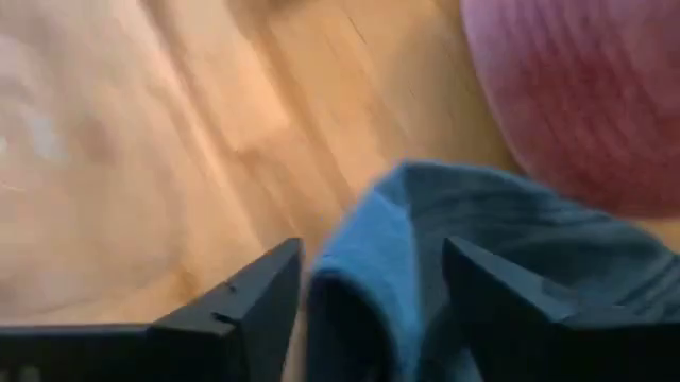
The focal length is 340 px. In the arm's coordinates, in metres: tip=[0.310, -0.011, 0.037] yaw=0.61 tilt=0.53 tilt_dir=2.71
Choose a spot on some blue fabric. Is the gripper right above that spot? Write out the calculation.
Blue fabric: at (436, 201)
Going straight down, the gripper lands at: (388, 246)
Gap right in the picture ≈ 0.017 m
Gap up in the picture ≈ 0.019 m
Picture right, in the arm's axes = (cos(yaw), sin(yaw)) = (cos(0.61), sin(0.61)) = (0.820, 0.573)
Picture up, in the arm's axes = (-sin(yaw), cos(yaw)) = (-0.573, 0.820)
Move = gap right × picture right + gap up × picture up = 0.017 × (0.820, 0.573) + 0.019 × (-0.573, 0.820) = (0.003, 0.025) m
New position = tip + move = (0.310, -0.011) + (0.003, 0.025) = (0.313, 0.014) m
Distance to move = √(0.003² + 0.025²) = 0.025 m
Lined up (within 0.02 m)? 0.025 ≥ 0.02, so no
